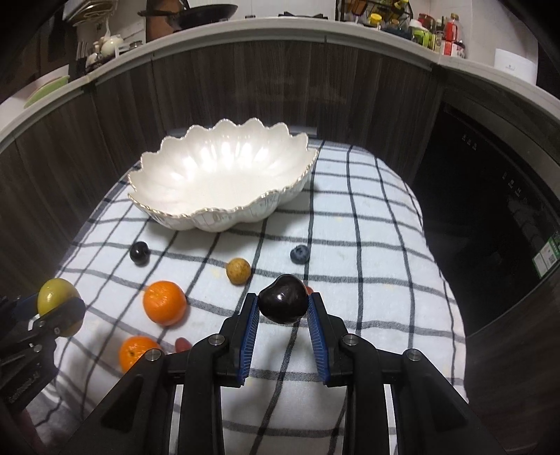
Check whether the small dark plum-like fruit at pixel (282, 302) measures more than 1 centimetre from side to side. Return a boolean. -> True
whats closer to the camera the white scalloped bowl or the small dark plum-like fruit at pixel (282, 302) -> The small dark plum-like fruit.
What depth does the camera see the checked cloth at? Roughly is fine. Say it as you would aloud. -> Twenty-three centimetres.
